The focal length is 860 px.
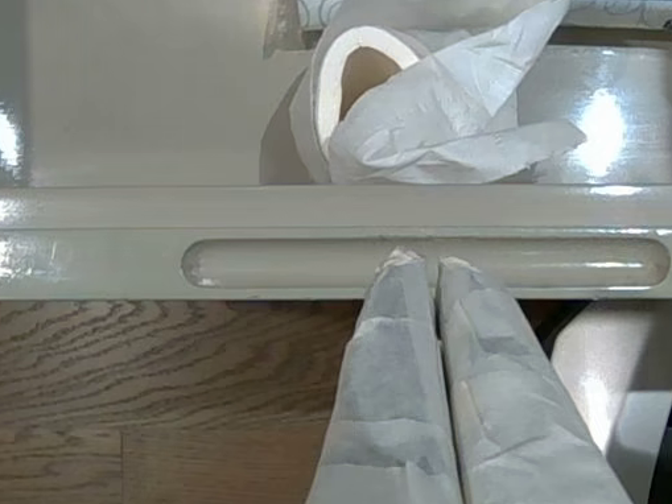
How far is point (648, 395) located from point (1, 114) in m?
0.43

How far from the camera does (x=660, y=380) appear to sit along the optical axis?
0.56 metres

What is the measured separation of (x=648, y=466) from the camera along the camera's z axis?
558 millimetres

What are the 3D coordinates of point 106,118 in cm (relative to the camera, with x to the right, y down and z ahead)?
(-11.1, -6.4, 42.8)

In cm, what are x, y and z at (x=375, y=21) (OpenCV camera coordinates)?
(1.5, -8.6, 33.1)

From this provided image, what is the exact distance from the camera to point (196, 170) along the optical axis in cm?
42.7

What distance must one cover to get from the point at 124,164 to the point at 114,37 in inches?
2.39

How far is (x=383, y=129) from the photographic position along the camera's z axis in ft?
0.97

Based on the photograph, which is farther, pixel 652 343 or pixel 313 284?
pixel 652 343

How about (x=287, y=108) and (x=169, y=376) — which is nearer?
(x=287, y=108)

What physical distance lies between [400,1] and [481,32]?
0.108 feet

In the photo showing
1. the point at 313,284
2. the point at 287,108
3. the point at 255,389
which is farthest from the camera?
the point at 255,389

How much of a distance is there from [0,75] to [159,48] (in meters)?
0.08

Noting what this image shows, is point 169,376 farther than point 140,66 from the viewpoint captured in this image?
Yes

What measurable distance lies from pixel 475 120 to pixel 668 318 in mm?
313

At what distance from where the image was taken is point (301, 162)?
0.43m

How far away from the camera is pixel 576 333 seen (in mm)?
584

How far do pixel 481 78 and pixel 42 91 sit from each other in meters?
0.22

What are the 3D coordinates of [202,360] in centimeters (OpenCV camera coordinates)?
(-12.9, 10.6, 83.1)

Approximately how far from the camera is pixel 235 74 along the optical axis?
16.83 inches

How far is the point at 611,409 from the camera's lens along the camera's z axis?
566 millimetres

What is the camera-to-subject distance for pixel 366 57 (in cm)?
32.7

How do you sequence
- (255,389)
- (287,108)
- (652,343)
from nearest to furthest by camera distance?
(287,108) < (652,343) < (255,389)
